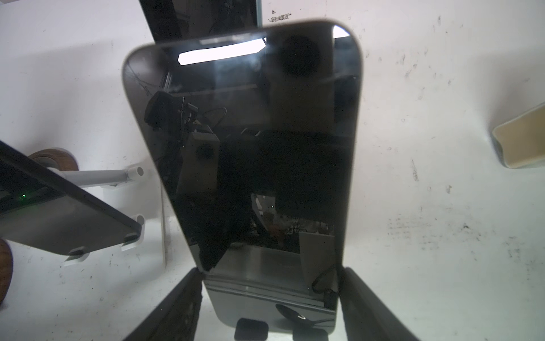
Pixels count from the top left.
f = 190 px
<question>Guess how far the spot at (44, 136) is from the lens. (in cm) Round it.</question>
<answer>25</answer>
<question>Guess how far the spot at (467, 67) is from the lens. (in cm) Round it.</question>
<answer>22</answer>
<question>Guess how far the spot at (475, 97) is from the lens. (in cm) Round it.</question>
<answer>21</answer>
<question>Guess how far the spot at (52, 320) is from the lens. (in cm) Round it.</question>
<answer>19</answer>
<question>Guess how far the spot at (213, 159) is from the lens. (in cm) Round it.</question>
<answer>7</answer>
